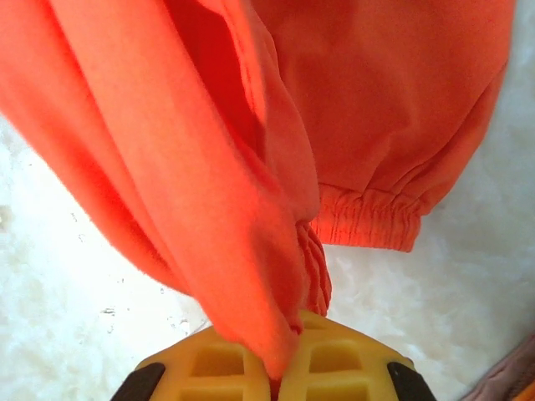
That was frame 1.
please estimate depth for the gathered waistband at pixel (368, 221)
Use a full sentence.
The gathered waistband at pixel (368, 221) sits 0.233 meters from the camera.
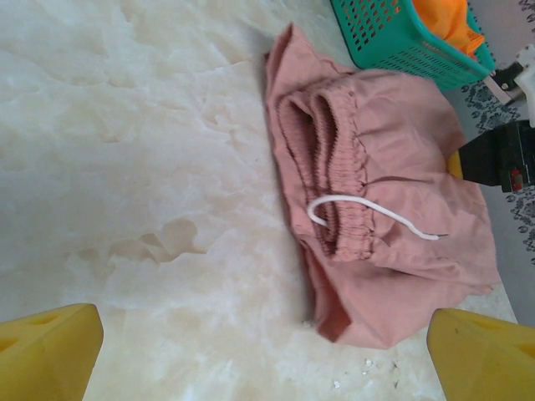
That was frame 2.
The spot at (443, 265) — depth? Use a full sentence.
From the lens, the spot at (443, 265) is about 0.315 meters away.
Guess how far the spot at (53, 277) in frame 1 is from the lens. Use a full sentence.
The camera is separated from the spot at (53, 277) in frame 1 by 0.240 meters.
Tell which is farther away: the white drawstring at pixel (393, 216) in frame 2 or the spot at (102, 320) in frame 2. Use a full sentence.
Given the white drawstring at pixel (393, 216) in frame 2 and the spot at (102, 320) in frame 2, the farther one from the lens is the white drawstring at pixel (393, 216) in frame 2.
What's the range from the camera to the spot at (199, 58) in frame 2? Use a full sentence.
Looking through the camera, the spot at (199, 58) in frame 2 is about 0.286 meters away.
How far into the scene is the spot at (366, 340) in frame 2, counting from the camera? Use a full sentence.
The distance between the lens and the spot at (366, 340) in frame 2 is 0.257 meters.
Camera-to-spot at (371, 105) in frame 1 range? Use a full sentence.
The camera sees the spot at (371, 105) in frame 1 at a depth of 0.232 meters.
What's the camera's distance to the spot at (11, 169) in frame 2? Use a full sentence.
From the look of it, the spot at (11, 169) in frame 2 is 0.174 meters from the camera.
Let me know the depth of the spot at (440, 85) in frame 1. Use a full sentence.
The spot at (440, 85) in frame 1 sits 0.238 meters from the camera.
